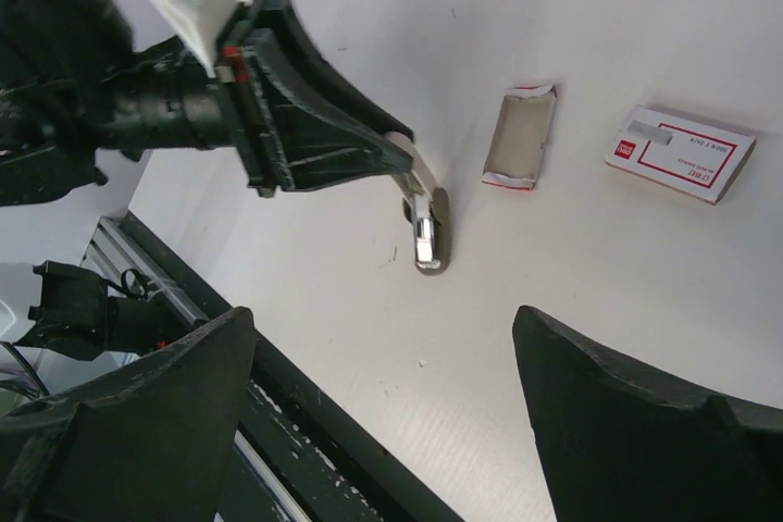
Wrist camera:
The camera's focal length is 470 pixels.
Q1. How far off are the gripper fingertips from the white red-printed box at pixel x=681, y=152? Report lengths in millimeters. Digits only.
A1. 222

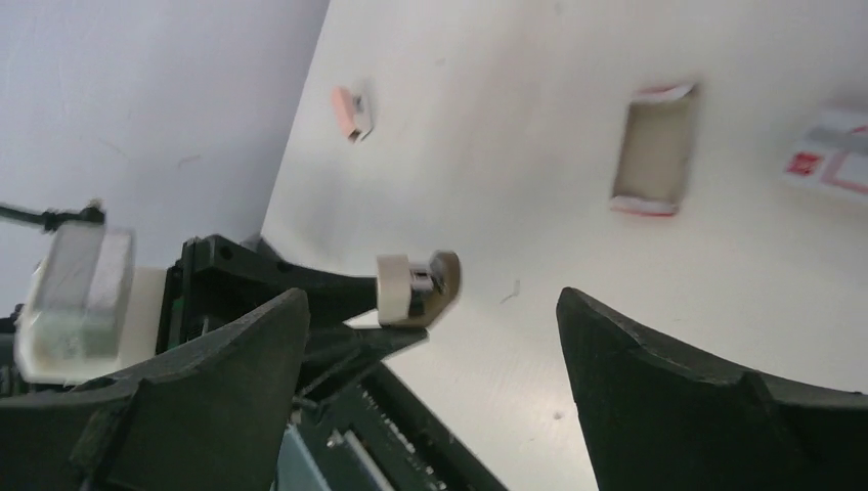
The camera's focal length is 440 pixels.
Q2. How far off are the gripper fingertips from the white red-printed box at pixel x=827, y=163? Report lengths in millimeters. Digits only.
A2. 197

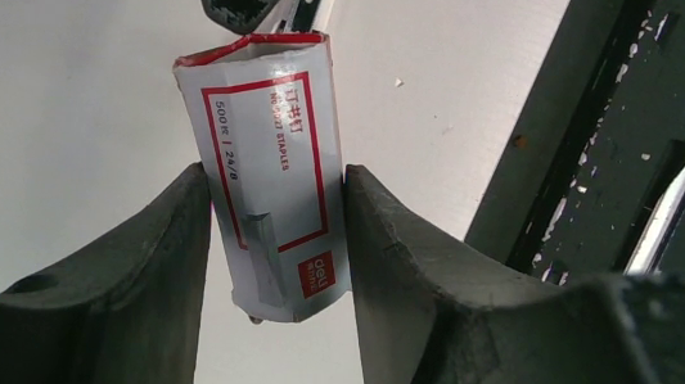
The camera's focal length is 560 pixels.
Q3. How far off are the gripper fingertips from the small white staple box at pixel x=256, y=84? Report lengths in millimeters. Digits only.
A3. 35

